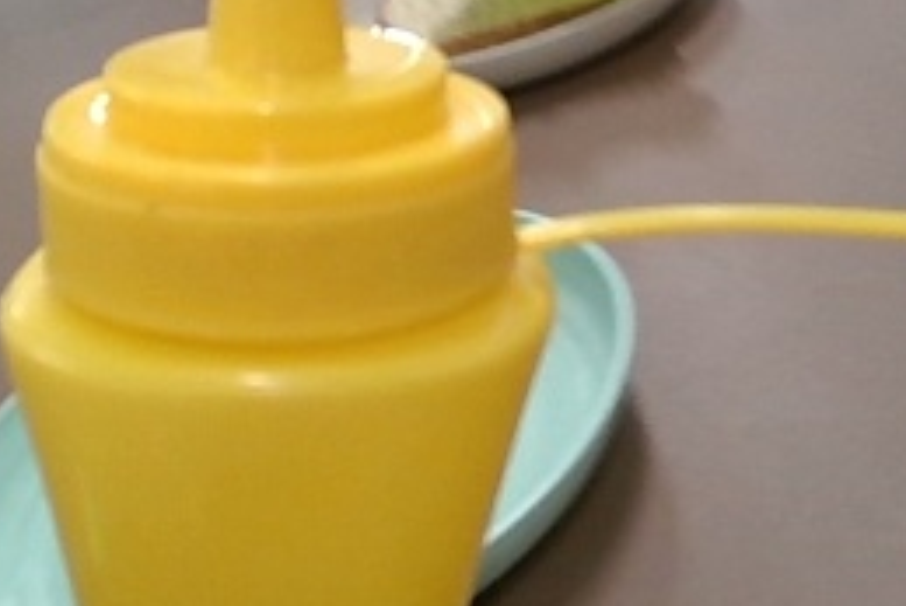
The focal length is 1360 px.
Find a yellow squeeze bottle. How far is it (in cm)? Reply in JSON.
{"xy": [278, 313], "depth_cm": 10.5}
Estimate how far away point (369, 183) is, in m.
0.104
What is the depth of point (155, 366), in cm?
10.6
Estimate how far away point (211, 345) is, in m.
0.107
